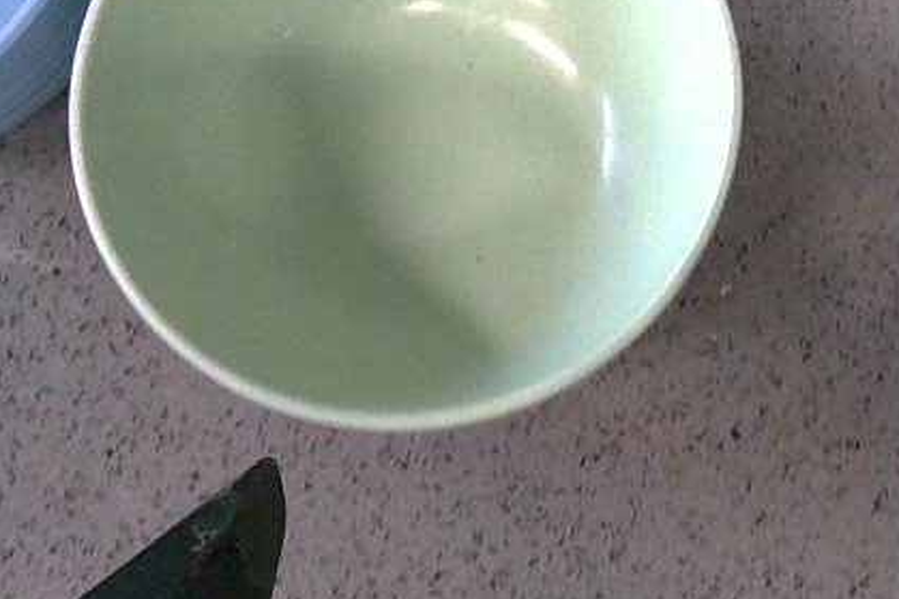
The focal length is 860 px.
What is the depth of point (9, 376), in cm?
21.8
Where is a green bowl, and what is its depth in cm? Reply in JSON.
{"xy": [408, 65], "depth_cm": 22.7}
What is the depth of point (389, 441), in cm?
21.6
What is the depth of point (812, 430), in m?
0.22
